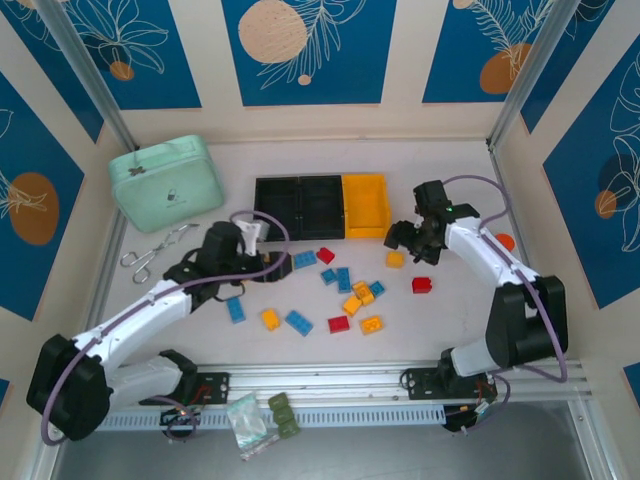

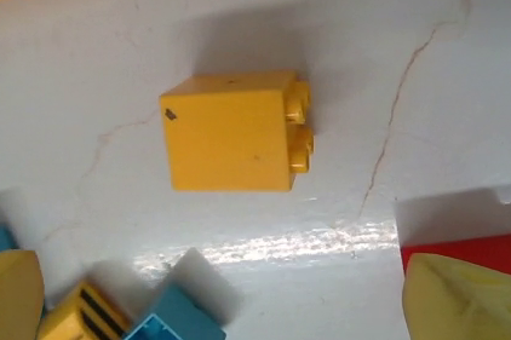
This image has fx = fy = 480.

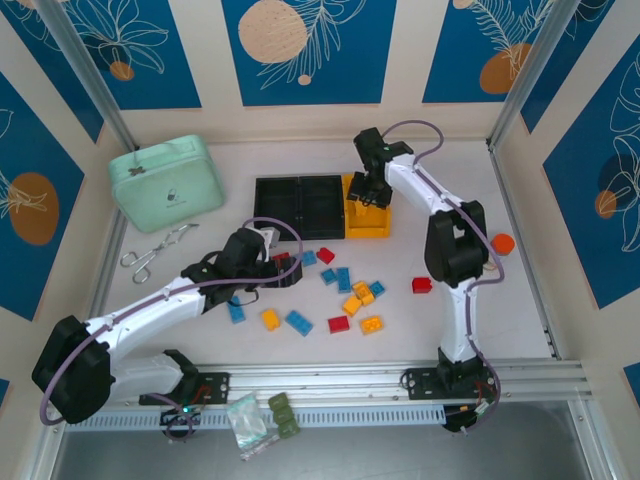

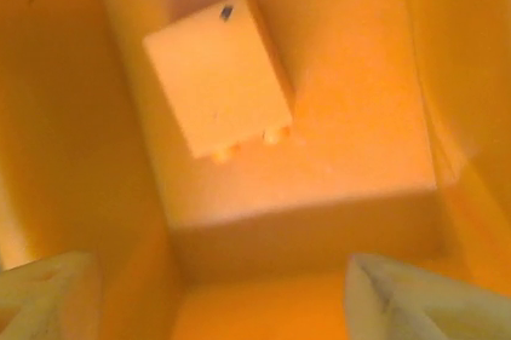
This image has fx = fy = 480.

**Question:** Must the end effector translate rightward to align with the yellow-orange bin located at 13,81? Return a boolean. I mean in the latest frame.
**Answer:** False

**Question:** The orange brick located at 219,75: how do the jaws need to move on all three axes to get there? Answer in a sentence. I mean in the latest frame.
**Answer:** The hand-frame displacement from the fingertips to the orange brick located at 219,75 is 0.1 centimeters left, 2.0 centimeters up and 5.4 centimeters forward.

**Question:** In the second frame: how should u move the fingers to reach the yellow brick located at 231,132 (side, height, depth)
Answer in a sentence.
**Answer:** The hand-frame displacement from the fingertips to the yellow brick located at 231,132 is 0.3 centimeters right, 0.1 centimeters up and 5.4 centimeters forward.

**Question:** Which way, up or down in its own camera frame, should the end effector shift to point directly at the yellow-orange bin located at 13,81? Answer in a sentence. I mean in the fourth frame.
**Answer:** In my own camera frame, to point at the yellow-orange bin located at 13,81 I have to go up.

